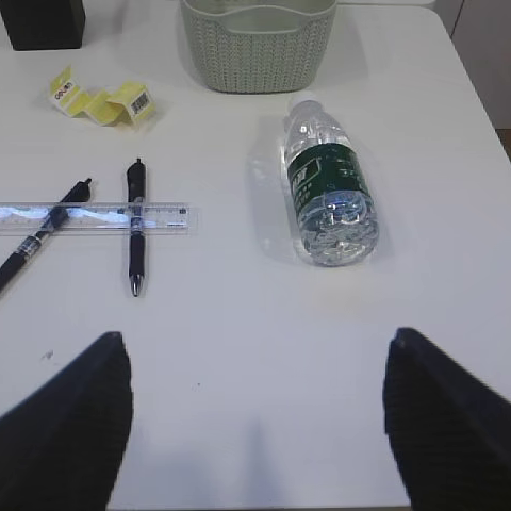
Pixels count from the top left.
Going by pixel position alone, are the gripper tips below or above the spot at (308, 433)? The gripper tips appear above the spot at (308, 433) in the photo.
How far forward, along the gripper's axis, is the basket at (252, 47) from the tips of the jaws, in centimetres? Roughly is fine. Still 43 cm.
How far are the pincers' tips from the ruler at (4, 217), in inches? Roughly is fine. Distance is 15 in.
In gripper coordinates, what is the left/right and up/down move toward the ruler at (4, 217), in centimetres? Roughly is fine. Move 20 cm to the left and 9 cm down.
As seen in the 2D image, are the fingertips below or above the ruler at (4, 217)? In the 2D image, the fingertips are below the ruler at (4, 217).
